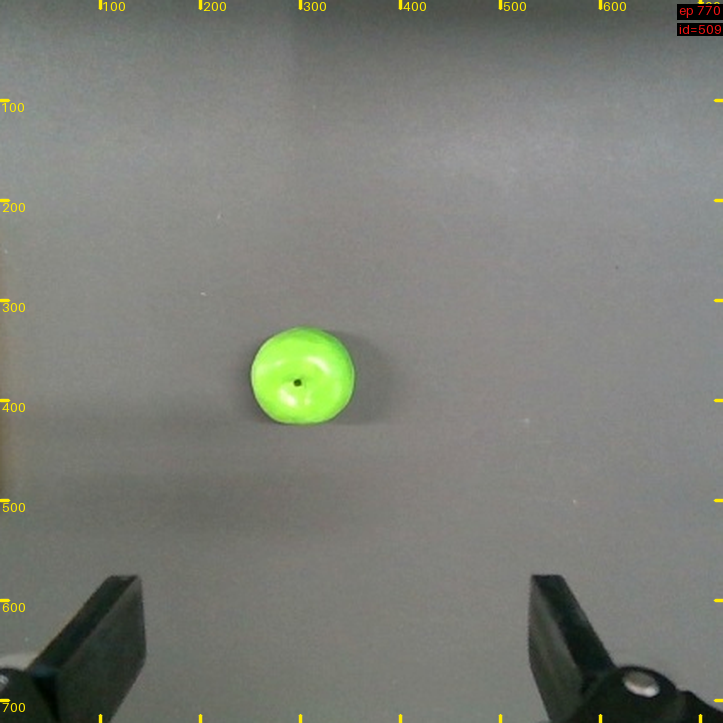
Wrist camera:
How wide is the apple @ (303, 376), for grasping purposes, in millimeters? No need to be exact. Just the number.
80
